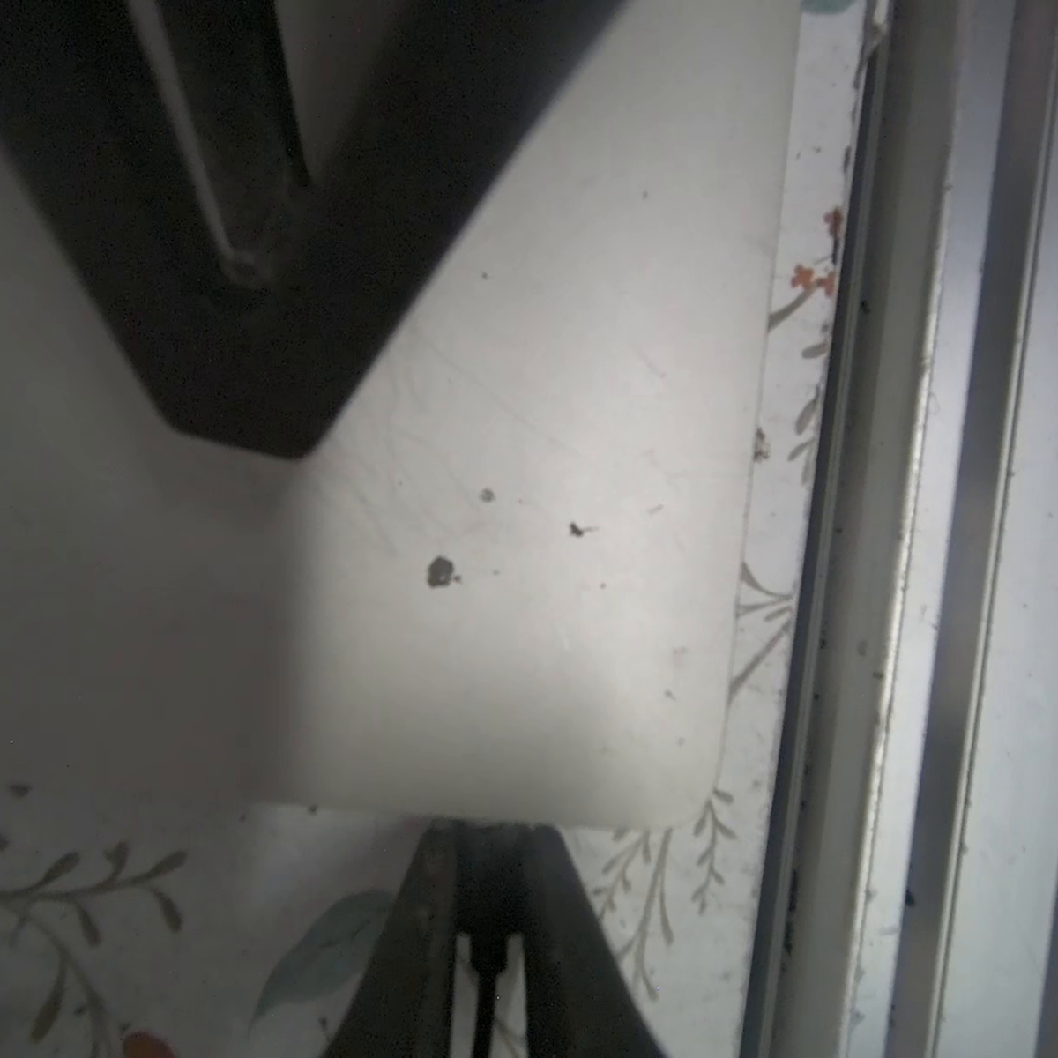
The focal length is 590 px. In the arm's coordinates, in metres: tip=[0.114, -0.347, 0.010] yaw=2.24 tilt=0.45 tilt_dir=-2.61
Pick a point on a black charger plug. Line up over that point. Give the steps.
Black charger plug: pixel (486, 953)
Where the gripper would land: (509, 858)
Error right in the image ≈ -0.004 m
Error up in the image ≈ 0.006 m (measured parallel to the ground, though from here the point appears below the landing spot)
Image right, in the arm's axes = (cos(yaw), sin(yaw)) = (cos(2.24), sin(2.24)) = (-0.620, 0.784)
Image up, in the arm's axes = (-sin(yaw), cos(yaw)) = (-0.784, -0.620)
Move = error right · image right + error up · image up = -0.004 · (-0.620, 0.784) + 0.006 · (-0.784, -0.620) = (-0.002, -0.007) m
Target = tip + move = (0.114, -0.347) + (-0.002, -0.007) = (0.112, -0.354) m
Length of the move = √((-0.002)² + (-0.007)²) = 0.007 m
Already lined up (within 0.02 m)? 0.007 < 0.02, so yes
